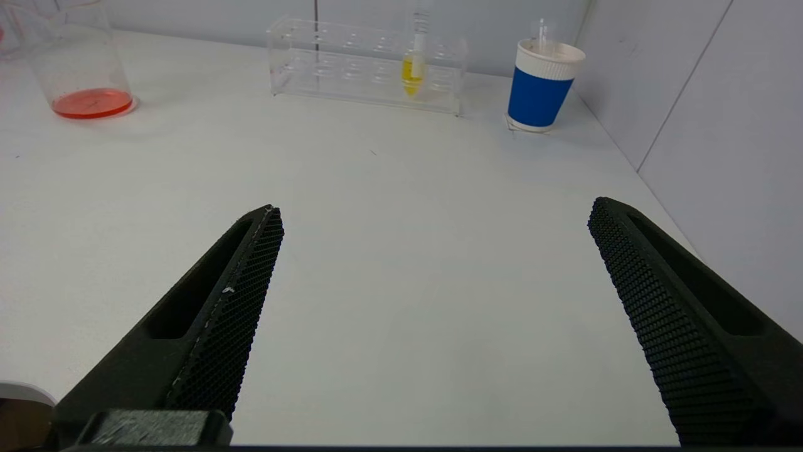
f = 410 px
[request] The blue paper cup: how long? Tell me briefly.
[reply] Roughly 0.091 m at its longest.
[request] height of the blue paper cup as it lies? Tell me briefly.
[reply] It's 0.088 m tall.
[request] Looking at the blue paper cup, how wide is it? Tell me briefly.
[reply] Just about 0.063 m.
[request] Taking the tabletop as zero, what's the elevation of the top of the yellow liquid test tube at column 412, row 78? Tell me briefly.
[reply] Its top is 0.057 m up.
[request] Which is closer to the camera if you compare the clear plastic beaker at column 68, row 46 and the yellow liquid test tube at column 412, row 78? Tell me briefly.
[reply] The clear plastic beaker sits closer.
